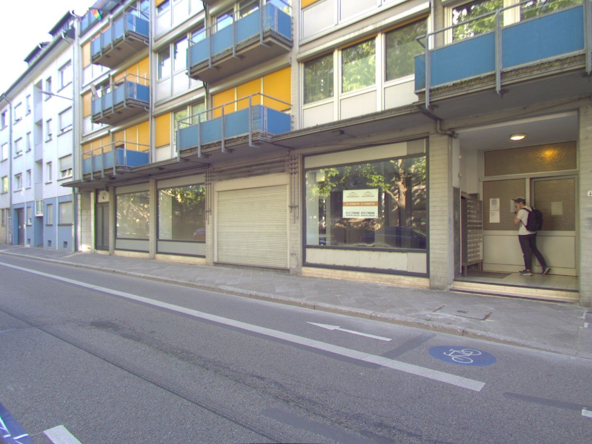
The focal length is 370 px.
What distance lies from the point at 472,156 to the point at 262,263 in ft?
21.5

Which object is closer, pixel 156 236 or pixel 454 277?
pixel 454 277

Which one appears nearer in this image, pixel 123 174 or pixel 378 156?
pixel 378 156

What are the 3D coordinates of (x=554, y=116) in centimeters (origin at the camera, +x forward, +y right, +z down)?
(694, 474, -189)

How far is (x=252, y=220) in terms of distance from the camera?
1181 centimetres

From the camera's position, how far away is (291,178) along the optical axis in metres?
10.6

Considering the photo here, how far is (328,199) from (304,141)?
280 centimetres

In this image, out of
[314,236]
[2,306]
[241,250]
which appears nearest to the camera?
[2,306]

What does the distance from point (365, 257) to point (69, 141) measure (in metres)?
20.6

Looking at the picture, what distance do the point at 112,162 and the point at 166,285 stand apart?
7.44 m

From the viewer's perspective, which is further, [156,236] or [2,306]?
[156,236]

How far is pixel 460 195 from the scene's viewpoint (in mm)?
8196

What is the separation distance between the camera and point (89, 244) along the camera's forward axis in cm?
2095

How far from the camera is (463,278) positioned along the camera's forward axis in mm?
8105

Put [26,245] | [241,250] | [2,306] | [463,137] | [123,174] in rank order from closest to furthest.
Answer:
[2,306] → [463,137] → [241,250] → [123,174] → [26,245]

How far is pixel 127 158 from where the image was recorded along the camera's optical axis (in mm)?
14876

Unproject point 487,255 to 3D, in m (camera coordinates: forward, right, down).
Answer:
(9.64, 4.90, 0.82)

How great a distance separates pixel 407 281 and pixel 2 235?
3823 centimetres

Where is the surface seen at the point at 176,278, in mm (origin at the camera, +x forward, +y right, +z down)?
(10644, -3496, 1611)

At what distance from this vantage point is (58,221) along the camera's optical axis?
75.7ft

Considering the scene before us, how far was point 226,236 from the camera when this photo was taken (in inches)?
495

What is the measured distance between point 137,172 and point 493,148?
1247 centimetres

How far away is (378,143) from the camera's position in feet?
29.4
